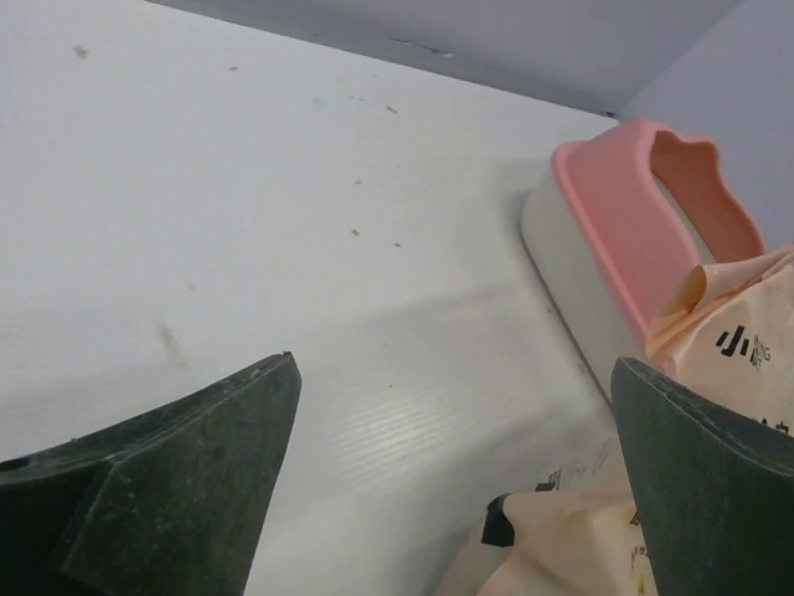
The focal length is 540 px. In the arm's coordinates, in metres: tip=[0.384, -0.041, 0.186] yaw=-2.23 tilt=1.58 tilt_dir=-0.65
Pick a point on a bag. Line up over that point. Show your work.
Bag: at (556, 543)
Where the gripper would land: (228, 527)
Gap right in the picture ≈ 0.109 m
Gap up in the picture ≈ -0.012 m
Picture right, in the arm's axes = (cos(yaw), sin(yaw)) = (cos(-2.23), sin(-2.23)) = (-0.612, -0.790)
Picture up, in the arm's axes = (-sin(yaw), cos(yaw)) = (0.790, -0.612)
Move = gap right · picture right + gap up · picture up = 0.109 · (-0.612, -0.790) + (-0.012) · (0.790, -0.612) = (-0.076, -0.079) m
New position = tip + move = (0.384, -0.041) + (-0.076, -0.079) = (0.308, -0.120) m
Length of the move = √((-0.076)² + (-0.079)²) = 0.110 m
Already lined up (within 0.02 m)? 0.110 ≥ 0.02, so no
